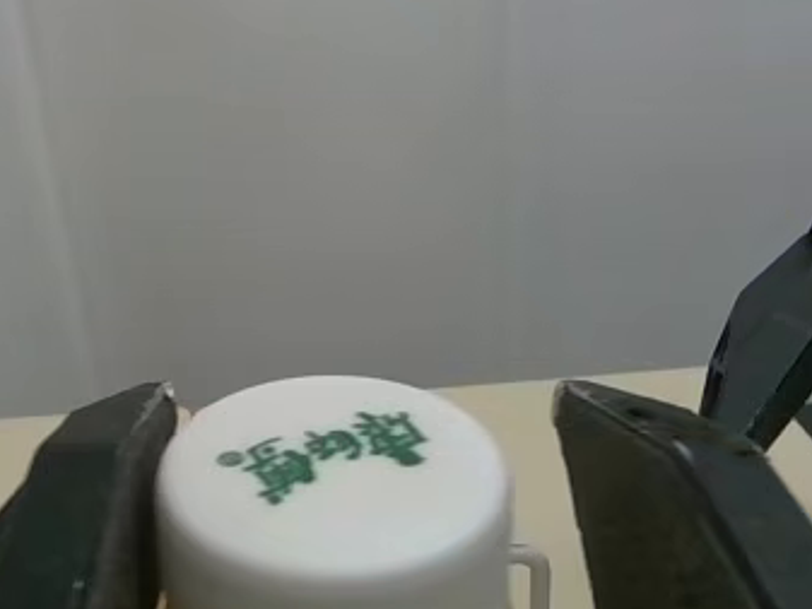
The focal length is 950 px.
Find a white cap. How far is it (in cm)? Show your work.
Location: (328, 506)
Opposite edges: (162, 559), (504, 559)
Size in the image = 504 − 162 = 342 px
Actual size ≈ 2.8 cm
Depth = focal length × actual size / size in the image = 950 × 2.8 / 342 = 7.8 cm
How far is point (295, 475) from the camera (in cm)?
8.0
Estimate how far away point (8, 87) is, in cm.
82.8
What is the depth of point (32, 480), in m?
0.076
